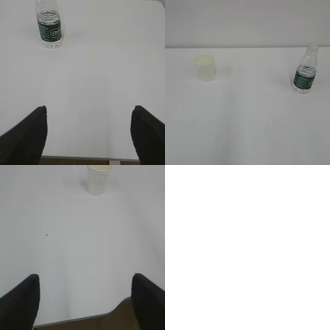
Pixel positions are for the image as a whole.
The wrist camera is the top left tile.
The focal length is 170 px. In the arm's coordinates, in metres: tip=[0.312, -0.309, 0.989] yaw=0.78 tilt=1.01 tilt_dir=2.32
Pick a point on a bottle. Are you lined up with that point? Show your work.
Bottle: at (49, 25)
Spot straight below the gripper: (80, 158)
Gap right in the picture ≈ -0.081 m
Gap up in the picture ≈ 0.299 m
Picture right, in the arm's axes = (cos(yaw), sin(yaw)) = (cos(0.78), sin(0.78)) = (0.711, 0.703)
Picture up, in the arm's axes = (-sin(yaw), cos(yaw)) = (-0.703, 0.711)
Move = gap right * picture right + gap up * picture up = -0.081 * (0.711, 0.703) + 0.299 * (-0.703, 0.711) = (-0.268, 0.156) m
Goal = tip + move = (0.312, -0.309) + (-0.268, 0.156) = (0.044, -0.153) m
Length of the move = sqrt((-0.268)^2 + 0.156^2) = 0.310 m
Lined up (within 0.02 m)? 0.310 >= 0.02, so no
